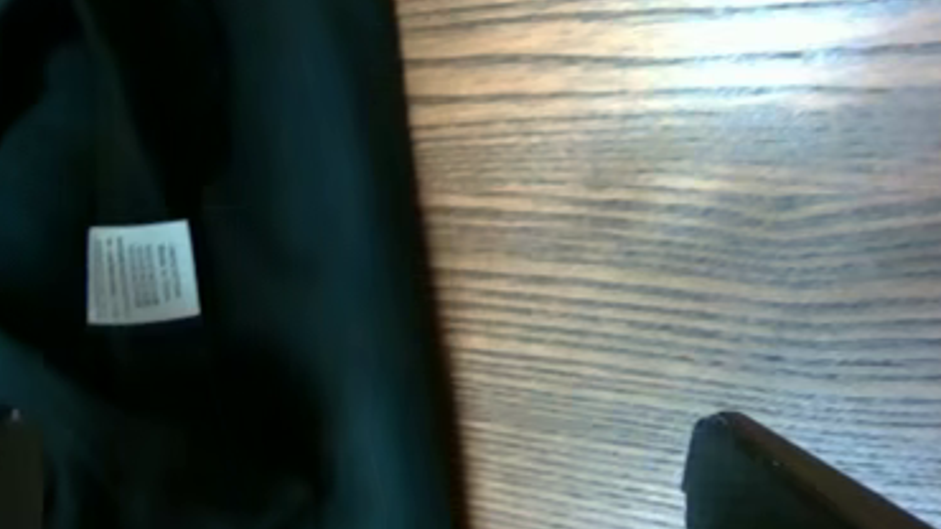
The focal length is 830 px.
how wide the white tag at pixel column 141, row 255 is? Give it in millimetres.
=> approximately 30 mm
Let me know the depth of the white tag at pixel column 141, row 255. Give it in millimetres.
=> approximately 236 mm
